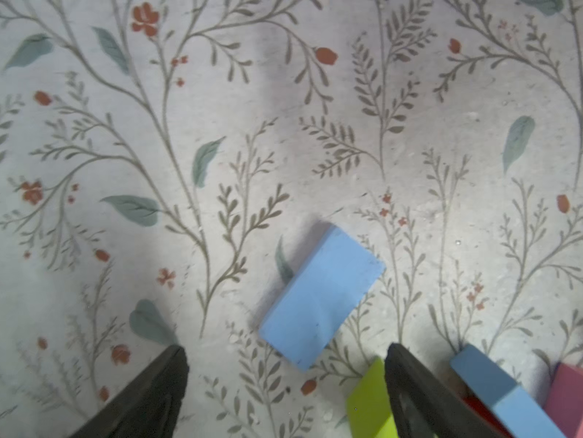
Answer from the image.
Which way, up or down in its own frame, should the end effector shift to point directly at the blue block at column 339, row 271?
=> up
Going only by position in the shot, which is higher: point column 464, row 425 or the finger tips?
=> the finger tips
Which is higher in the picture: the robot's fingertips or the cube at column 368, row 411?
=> the robot's fingertips
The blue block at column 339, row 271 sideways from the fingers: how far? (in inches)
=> 0.8 to the right
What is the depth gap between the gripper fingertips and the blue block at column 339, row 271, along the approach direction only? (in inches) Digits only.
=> 0.9
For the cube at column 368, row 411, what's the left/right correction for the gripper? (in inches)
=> 1.3 to the right
